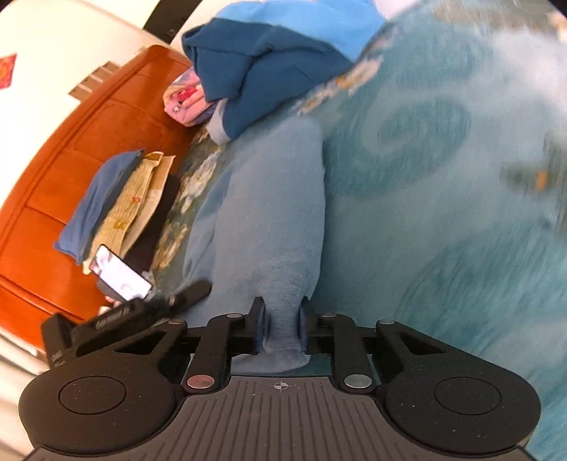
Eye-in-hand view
Q: Work out how far the surface at (192, 394) is from the camera's viewpoint.
a. 5 millimetres b. 52 millimetres c. 24 millimetres d. 11 millimetres
A: b
Q: The surface at (335, 48) is how far from the camera?
a. 300 millimetres b. 457 millimetres
A: a
Q: How far off is the surface at (192, 394) from the surface at (443, 78)?
a. 32 millimetres b. 281 millimetres c. 136 millimetres d. 66 millimetres
A: b
Q: camera to the surface at (443, 78) distance pls
a. 56 millimetres b. 175 millimetres c. 82 millimetres d. 120 millimetres
A: b
Q: What depth would a depth sensor at the camera report for the surface at (107, 71)?
a. 1072 millimetres b. 642 millimetres
A: a
Q: Which of the surface at (201, 359) or the surface at (183, 121) is the shorter distance from the camera?
a. the surface at (201, 359) b. the surface at (183, 121)
A: a
Q: So how far away from us is the surface at (100, 85) in this picture?
a. 931 millimetres b. 1485 millimetres
A: a
Q: How far off is the surface at (183, 121) from the surface at (100, 85)?
a. 538 millimetres b. 315 millimetres
A: a
